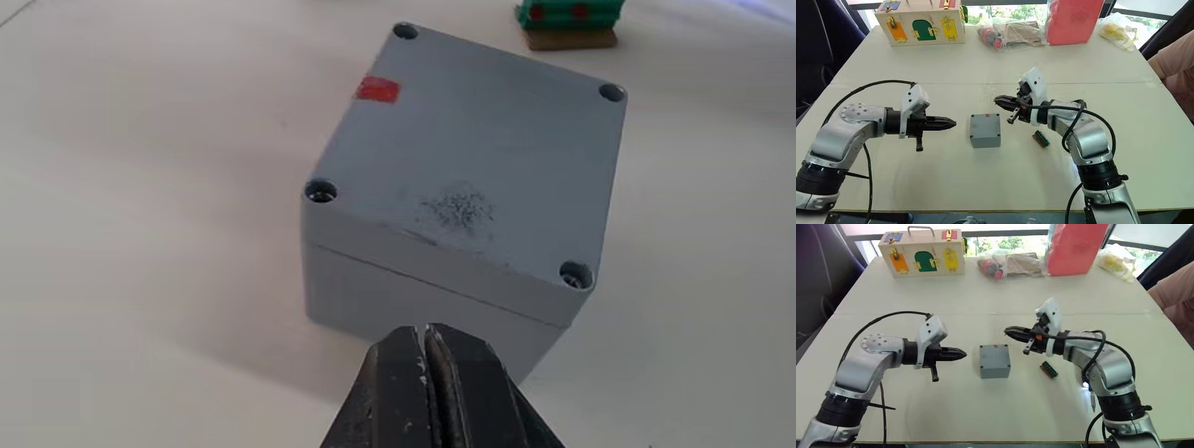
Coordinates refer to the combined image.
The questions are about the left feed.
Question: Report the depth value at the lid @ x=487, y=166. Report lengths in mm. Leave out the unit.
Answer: 145

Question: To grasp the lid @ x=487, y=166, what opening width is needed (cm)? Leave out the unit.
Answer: 6.9

